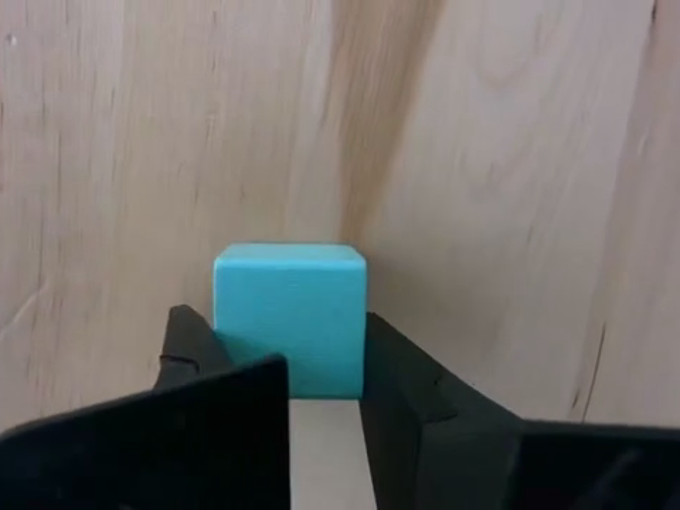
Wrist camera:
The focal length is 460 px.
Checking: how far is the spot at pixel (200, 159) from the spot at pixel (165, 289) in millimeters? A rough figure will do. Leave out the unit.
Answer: 34
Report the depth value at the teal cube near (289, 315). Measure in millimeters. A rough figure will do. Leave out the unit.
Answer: 89
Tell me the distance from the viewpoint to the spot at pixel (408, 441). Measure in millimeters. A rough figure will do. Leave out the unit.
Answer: 67
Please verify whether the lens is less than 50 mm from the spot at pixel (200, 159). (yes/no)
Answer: No.
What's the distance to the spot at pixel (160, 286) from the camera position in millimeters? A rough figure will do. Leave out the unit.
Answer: 113
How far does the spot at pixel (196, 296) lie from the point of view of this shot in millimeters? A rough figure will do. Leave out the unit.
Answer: 115
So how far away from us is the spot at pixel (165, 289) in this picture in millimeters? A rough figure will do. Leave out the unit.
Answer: 114
